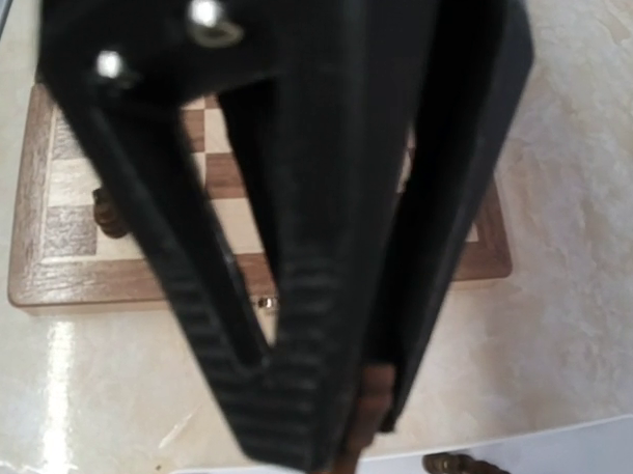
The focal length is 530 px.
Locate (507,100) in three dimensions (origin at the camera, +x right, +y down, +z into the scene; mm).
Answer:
(34, -25, 91)

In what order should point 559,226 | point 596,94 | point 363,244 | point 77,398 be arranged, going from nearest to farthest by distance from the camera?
point 363,244
point 77,398
point 559,226
point 596,94

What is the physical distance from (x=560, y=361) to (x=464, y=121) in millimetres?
278

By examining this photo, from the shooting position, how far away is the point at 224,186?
0.977 feet

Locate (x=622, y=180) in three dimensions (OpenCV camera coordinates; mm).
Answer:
(229, -42, 364)

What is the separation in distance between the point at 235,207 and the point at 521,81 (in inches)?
8.58

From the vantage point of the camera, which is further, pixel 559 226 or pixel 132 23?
pixel 559 226

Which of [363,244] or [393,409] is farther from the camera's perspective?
[393,409]

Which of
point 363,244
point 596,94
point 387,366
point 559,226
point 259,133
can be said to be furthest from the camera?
point 596,94

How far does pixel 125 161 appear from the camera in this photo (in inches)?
3.02

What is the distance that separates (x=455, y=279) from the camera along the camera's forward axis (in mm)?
297

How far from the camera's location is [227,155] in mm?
304

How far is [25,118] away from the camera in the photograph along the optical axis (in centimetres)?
32.5

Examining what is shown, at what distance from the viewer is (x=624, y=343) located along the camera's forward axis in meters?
0.320

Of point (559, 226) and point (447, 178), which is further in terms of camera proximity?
point (559, 226)

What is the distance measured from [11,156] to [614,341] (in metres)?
0.415

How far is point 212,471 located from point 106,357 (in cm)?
8.6

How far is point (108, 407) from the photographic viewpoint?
273 mm

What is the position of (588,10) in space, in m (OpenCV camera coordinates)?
(0.245, -0.203, 0.424)

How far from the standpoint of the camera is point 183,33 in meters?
0.065

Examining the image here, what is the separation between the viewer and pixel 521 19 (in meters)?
0.089

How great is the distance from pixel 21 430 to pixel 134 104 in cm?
26.2

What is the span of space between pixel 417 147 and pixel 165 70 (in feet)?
0.145
